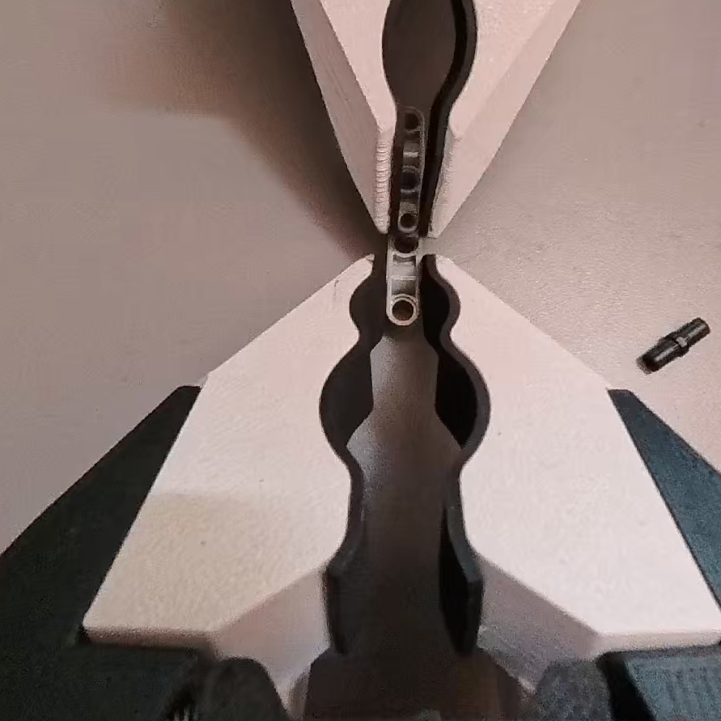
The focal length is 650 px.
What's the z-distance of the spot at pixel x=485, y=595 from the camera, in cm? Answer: 7.1 centimetres.
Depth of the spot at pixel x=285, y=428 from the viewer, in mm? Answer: I'd say 89 millimetres.
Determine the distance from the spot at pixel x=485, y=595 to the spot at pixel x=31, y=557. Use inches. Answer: It comes to 1.9 inches.
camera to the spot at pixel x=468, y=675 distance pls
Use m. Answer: I'd say 0.135 metres.
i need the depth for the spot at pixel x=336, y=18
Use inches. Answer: Around 4.5 inches.
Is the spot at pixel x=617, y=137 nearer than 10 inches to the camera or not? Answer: Yes
